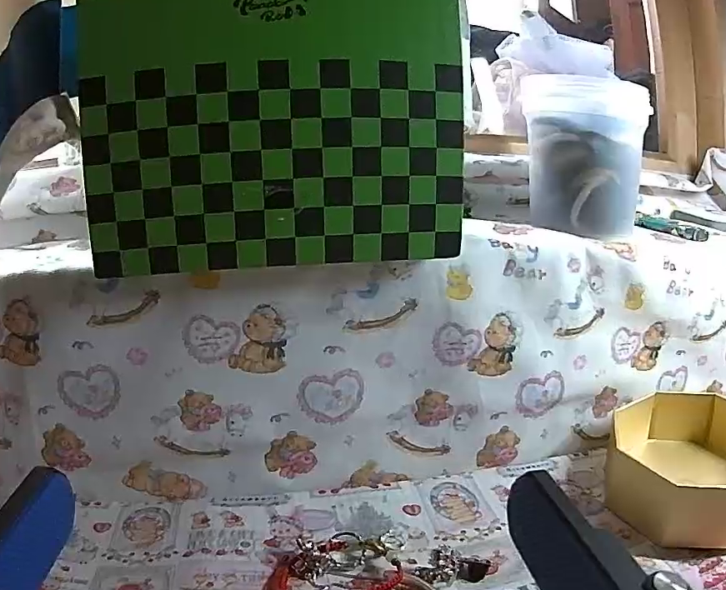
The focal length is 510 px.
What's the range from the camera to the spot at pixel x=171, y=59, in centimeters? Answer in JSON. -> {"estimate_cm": 18.9}
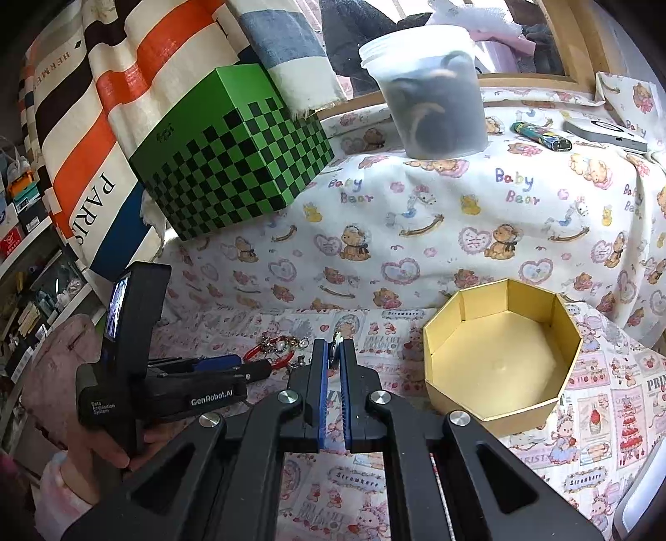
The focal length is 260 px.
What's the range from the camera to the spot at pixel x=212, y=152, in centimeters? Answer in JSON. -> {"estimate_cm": 17.7}
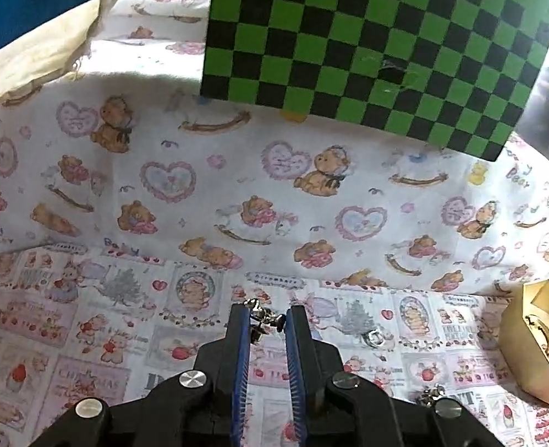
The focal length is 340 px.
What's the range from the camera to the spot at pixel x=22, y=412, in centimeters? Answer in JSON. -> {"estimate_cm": 13.4}
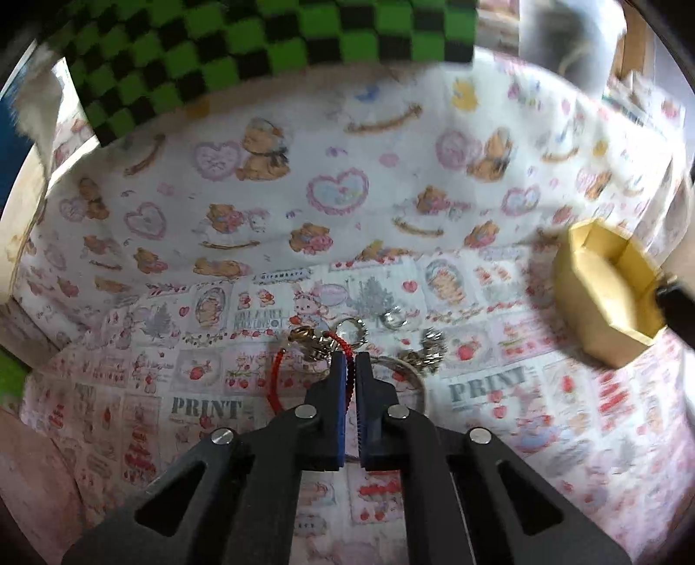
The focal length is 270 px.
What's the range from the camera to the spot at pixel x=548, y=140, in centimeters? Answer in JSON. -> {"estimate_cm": 11.4}
